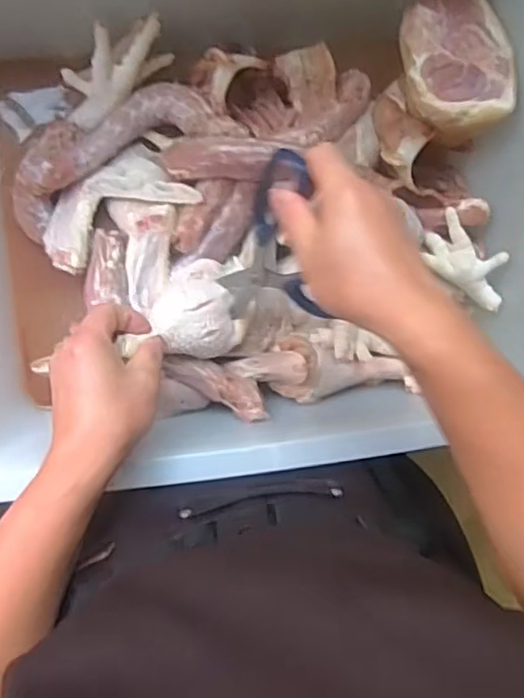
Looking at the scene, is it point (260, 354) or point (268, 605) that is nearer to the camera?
point (268, 605)

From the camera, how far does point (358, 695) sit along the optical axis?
24.0 centimetres

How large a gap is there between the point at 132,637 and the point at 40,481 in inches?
5.85

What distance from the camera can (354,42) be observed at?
0.554 m

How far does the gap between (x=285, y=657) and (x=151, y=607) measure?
7.0cm

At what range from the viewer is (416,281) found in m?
0.357

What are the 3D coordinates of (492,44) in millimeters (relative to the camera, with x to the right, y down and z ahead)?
(183, -241, 494)

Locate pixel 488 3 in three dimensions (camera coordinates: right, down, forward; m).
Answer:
(0.180, -0.275, 0.497)

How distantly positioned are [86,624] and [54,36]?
42.9 cm

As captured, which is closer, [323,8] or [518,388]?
[518,388]

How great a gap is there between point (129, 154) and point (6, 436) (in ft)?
0.857

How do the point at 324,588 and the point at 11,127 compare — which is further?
the point at 11,127

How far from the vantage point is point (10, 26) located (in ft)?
1.558

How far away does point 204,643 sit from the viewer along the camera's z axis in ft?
0.906

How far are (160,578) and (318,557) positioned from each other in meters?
0.077

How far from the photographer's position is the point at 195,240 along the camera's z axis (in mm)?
544

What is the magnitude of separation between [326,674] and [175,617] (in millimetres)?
75

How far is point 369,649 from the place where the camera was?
25.4 cm

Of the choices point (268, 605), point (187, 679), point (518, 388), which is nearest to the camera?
point (187, 679)

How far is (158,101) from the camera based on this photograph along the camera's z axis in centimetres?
55.0

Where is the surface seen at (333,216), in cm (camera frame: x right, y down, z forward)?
(4.3, -7.9, 37.6)

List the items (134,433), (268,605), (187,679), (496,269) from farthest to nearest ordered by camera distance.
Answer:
(496,269), (134,433), (268,605), (187,679)

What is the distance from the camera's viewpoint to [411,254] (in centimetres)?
36.6
